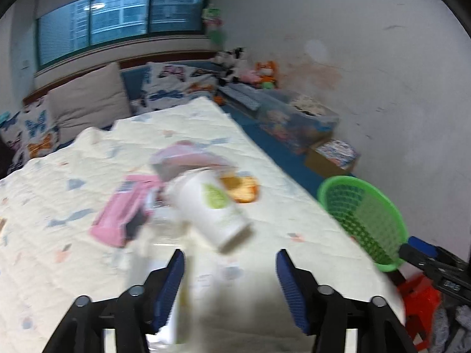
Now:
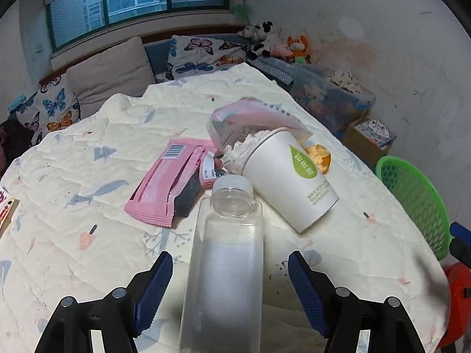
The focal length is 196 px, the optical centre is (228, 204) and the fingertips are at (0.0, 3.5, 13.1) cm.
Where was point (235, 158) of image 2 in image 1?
[168, 193]
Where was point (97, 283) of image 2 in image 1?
[70, 288]
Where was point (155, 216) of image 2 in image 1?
[110, 239]
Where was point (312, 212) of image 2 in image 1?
[220, 236]
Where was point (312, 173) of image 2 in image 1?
[223, 204]
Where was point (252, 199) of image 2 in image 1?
[180, 226]
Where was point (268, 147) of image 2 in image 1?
[190, 185]
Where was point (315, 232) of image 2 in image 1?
[237, 251]
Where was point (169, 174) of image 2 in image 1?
[121, 206]
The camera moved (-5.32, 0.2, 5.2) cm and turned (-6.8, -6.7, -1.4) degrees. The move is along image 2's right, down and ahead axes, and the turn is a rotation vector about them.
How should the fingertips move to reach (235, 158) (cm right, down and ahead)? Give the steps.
In image 1: (168, 193)
Lens distortion: small
With the camera's turn undone = (168, 193) rotated by (6.8, 6.7, 1.4) degrees = (192, 169)
Shift in x = 192 - 235 = -43 px
Pixels from centre = 192 - 228 = -36 px
Depth = (focal length * move right - pixels from centre * move ahead) / shift = (196 * (-5.32) - (-36) * 5.2) / (-43) = (-1042.72 - (-187.2)) / (-43) = -855.52 / (-43) = 19.9 cm
Right of the camera = (x - centre x) * depth / focal length = (235 - 228) * 19.9 / 196 = 0.7 cm
Down from the camera = (y - centre y) * depth / focal length = (158 - 204) * 19.9 / 196 = -4.7 cm
From the fingertips = (right, down, depth) - fingertips = (0.7, -4.7, 19.9) - (0.0, 3.5, 13.1) = (0.7, -8.2, 6.8) cm
Between the fingers? no
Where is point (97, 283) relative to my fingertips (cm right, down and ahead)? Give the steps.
In image 1: (70, 288)
Lens distortion: too large to triangulate
Depth by eye ≈ 15.1 cm
Right of the camera ≈ -13.0 cm
Down from the camera ≈ 7.9 cm
From the fingertips = (right, down, depth) - fingertips = (-13.0, 7.9, 15.1) - (0.0, 3.5, 13.1) = (-13.0, 4.4, 2.0) cm
Between the fingers? no
